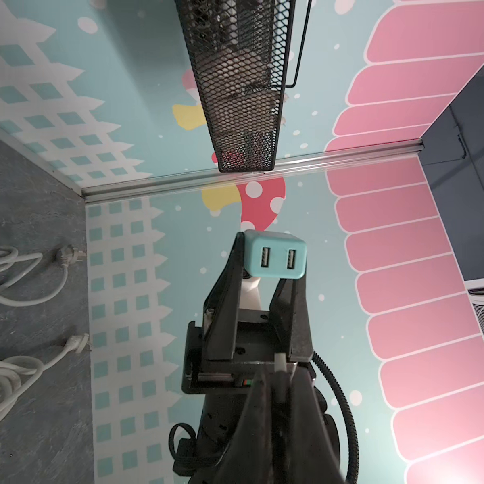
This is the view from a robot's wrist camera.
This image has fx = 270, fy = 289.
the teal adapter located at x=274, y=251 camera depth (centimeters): 18.3
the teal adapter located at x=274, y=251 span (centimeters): 4.3
